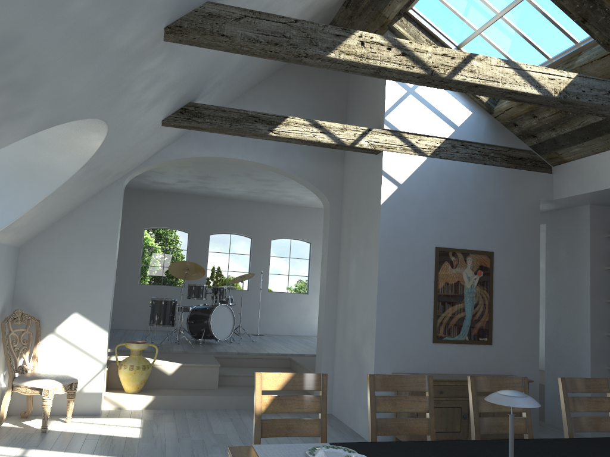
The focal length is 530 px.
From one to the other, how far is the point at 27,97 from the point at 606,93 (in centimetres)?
414

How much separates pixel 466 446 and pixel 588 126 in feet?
13.2

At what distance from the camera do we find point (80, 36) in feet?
8.84

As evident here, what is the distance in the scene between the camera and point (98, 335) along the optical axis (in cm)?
601

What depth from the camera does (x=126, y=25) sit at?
2.93 meters

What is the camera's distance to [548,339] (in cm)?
694

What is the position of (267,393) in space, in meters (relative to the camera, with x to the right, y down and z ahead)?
(-0.49, 2.16, 6.93)

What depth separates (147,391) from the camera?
6561mm

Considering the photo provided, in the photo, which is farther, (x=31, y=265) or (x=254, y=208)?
(x=254, y=208)

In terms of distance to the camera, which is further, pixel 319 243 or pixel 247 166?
pixel 319 243

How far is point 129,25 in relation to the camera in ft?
9.71

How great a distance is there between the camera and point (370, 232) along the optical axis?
5927 millimetres

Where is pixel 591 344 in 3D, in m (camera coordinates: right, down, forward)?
(3.40, 1.38, 6.27)

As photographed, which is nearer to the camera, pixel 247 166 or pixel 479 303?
pixel 479 303

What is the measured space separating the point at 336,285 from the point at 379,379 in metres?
3.38

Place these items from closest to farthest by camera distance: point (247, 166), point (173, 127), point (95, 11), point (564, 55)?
1. point (95, 11)
2. point (564, 55)
3. point (173, 127)
4. point (247, 166)

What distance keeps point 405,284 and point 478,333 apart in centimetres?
104

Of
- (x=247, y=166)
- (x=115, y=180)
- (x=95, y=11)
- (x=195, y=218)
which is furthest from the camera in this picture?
(x=195, y=218)

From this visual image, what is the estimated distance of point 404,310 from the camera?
567 cm

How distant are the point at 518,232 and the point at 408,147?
5.45 ft

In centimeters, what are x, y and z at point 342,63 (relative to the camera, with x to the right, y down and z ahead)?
(26, -114, 367)

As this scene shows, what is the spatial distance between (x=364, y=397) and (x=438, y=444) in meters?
2.95

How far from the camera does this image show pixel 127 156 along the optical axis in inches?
218
